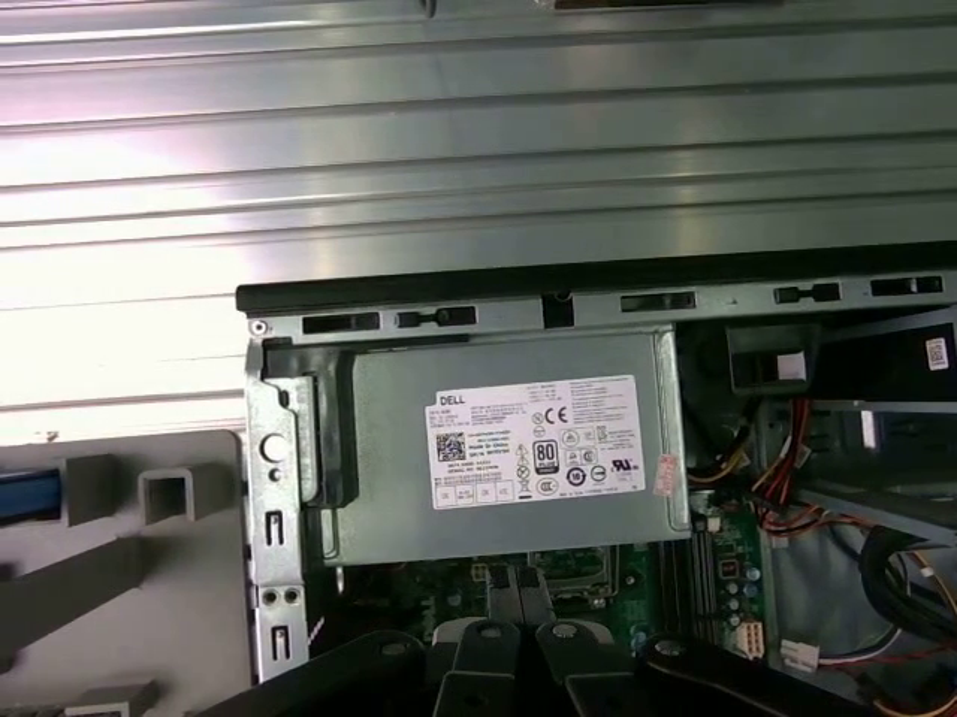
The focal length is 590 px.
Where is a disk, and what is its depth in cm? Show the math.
Position in the image: (29, 495)
Edges: (27, 472), (33, 519)
Size in pixels = sqrt((33 - 27)^2 + (519 - 472)^2) = 47 px
True size: about 2.5 cm
Distance = focal length * true size / size in pixels = 590 * 2.5 / 47 = 31.4 cm
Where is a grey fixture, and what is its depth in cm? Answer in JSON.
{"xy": [180, 599], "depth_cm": 35.8}
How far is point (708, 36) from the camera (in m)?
0.391
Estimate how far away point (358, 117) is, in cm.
38.3
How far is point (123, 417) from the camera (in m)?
0.370
